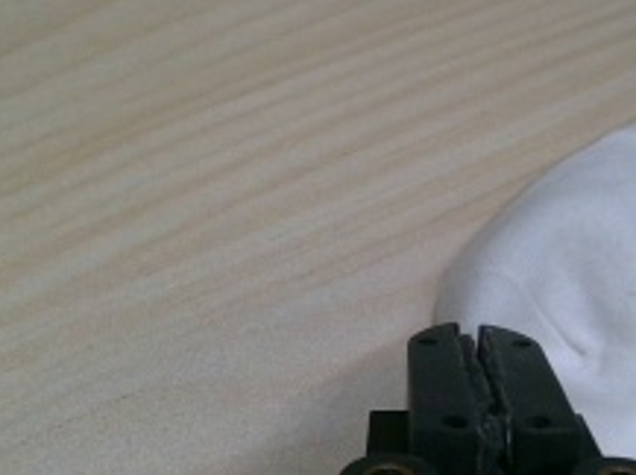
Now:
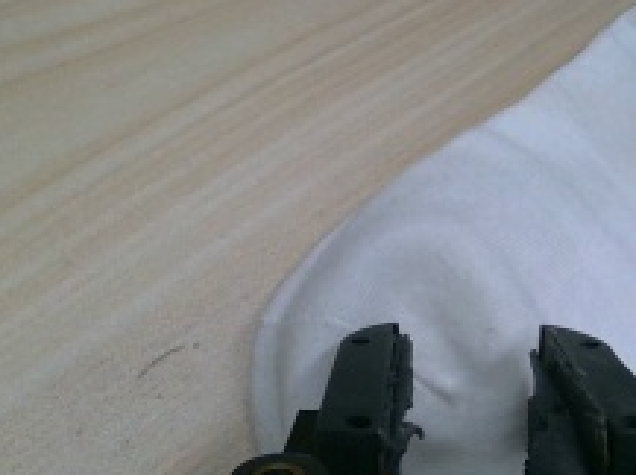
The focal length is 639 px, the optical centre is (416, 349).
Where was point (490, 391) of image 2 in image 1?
moved
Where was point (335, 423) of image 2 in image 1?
on the gripper
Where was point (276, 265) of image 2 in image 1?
out of view
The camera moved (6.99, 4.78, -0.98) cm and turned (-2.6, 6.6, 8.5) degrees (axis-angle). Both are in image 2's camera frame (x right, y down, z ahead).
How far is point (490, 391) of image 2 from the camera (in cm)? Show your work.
Match in image 1: it moved, so can't triangulate
Depth ≈ 10.1 cm
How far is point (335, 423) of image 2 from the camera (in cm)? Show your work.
Match in image 1: it moves with the camera, so can't triangulate
Depth ≈ 7.3 cm
